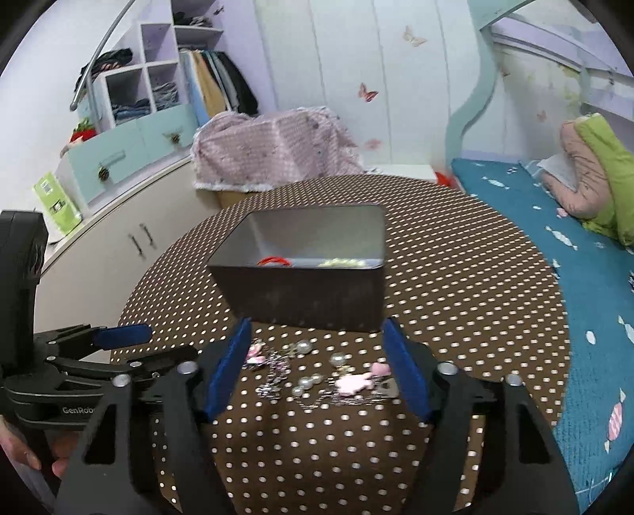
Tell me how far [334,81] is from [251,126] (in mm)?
776

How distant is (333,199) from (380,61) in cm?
133.1

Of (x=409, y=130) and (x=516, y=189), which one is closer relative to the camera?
(x=516, y=189)

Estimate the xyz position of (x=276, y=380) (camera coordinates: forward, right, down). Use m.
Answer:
(0.166, -0.030, 0.092)

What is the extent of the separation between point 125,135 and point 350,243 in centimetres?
109.1

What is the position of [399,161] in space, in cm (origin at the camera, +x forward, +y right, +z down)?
(147.1, 54.8, -64.1)

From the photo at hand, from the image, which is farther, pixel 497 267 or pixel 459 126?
pixel 459 126

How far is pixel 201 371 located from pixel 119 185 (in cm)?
108.3

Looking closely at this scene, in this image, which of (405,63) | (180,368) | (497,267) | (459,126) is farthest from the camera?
(459,126)

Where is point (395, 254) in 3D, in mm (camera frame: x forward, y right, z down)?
(264, 88, -5)

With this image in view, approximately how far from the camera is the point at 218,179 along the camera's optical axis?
3.548ft

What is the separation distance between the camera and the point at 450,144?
1.25 m

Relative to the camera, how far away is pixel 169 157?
37.61 inches

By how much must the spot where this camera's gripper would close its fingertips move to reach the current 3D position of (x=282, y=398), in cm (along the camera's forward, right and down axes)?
(2.6, -2.6, 6.5)

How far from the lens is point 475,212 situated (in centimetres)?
30.4

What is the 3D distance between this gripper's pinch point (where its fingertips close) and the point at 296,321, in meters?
0.08

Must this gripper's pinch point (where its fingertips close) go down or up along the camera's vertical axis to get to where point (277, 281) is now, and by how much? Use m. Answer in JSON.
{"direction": "up", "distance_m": 0.020}

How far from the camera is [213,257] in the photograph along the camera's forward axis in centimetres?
19.8

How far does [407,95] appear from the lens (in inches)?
46.38

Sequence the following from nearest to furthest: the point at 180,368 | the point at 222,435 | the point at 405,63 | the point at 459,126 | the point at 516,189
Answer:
the point at 180,368 < the point at 222,435 < the point at 516,189 < the point at 405,63 < the point at 459,126

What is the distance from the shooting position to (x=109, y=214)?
2.136 feet

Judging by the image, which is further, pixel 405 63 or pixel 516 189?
pixel 405 63

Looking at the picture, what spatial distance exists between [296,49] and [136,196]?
1.30 m

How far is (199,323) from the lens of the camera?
0.749 ft

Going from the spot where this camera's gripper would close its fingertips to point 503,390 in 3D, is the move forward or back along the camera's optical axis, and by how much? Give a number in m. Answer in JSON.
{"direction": "back", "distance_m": 0.076}

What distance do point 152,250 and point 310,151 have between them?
2.886 feet

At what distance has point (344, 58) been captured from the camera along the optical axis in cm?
112.6
